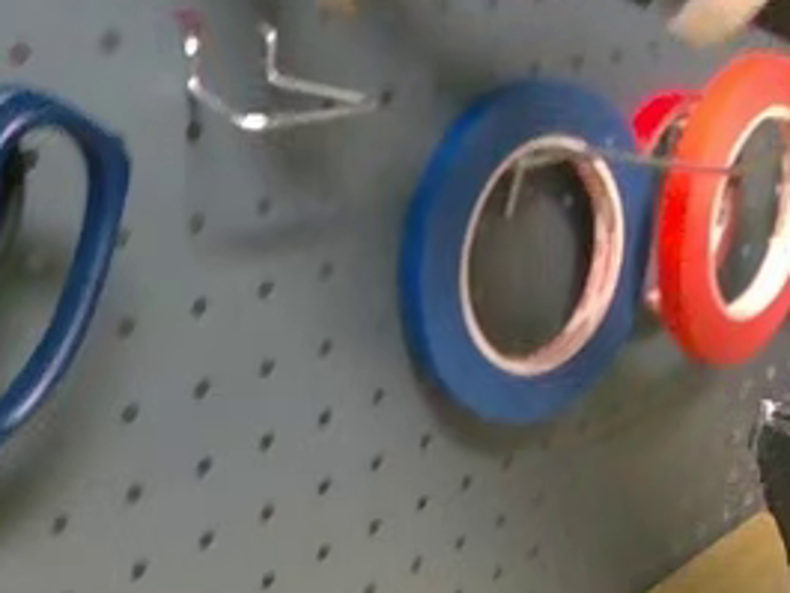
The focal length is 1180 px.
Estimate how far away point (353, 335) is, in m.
0.363
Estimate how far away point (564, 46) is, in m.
0.391
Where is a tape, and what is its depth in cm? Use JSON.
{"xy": [523, 129], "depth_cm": 36.9}
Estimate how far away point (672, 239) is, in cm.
39.9
